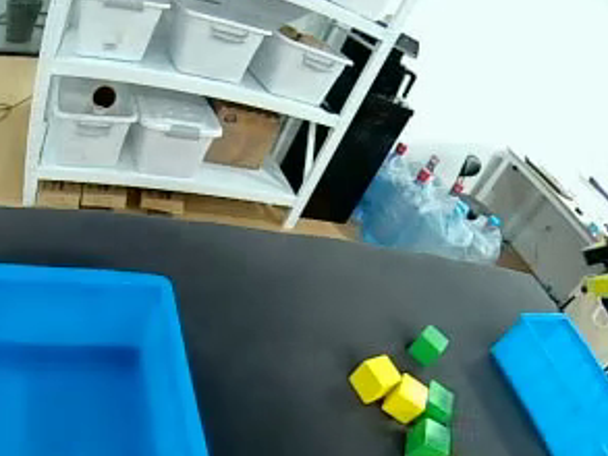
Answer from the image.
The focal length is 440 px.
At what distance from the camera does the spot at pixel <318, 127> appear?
1.88 metres

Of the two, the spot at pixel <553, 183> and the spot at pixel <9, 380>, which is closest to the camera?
the spot at pixel <9, 380>

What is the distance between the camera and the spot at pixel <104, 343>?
0.29 metres

